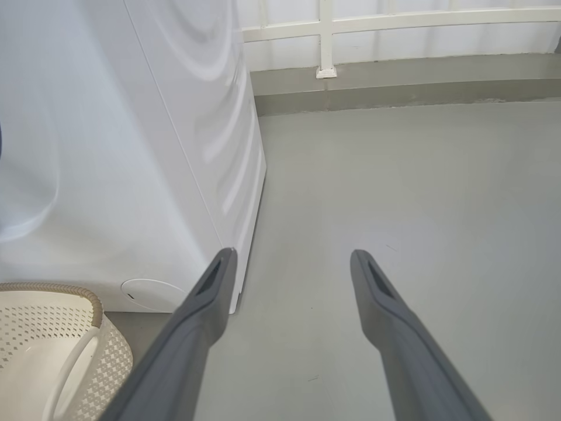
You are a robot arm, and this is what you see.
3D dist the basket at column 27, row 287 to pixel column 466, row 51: 135.1 centimeters
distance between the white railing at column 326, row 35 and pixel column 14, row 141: 84.4 centimeters
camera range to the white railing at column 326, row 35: 85.0 centimeters
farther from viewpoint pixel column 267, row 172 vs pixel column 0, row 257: pixel column 267, row 172
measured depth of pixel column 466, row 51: 97.4 centimeters
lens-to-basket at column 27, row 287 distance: 39.8 centimeters
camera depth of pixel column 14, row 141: 26.7 centimeters
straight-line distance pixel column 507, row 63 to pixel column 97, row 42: 118.5 centimeters
